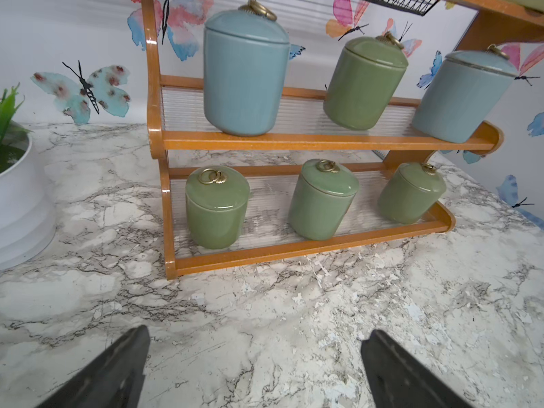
Should a stitched panorama frame go on the right or left edge to reveal more space on the yellow-green canister located at (x=414, y=189)'s side of the gripper? Answer: right
To stop the yellow-green canister located at (x=414, y=189) from being pushed sideways into the blue canister located at (x=244, y=38), which side of the yellow-green canister located at (x=414, y=189) should a stopper go on, left or right, as the camera sees it? Answer: left
Hand placement for shoving the green canister located at (x=326, y=184) toward the gripper: right or left side of it, from the camera's view? Answer: right
If the camera focused exactly on the yellow-green canister located at (x=414, y=189), would the blue canister located at (x=244, y=38) be blurred because it lies in front of the focus or behind the focus? Answer: in front of the focus
If this photo were turned upside down, would the green canister located at (x=326, y=184) show up to the left or right of the blue canister located at (x=244, y=38)? Answer: left
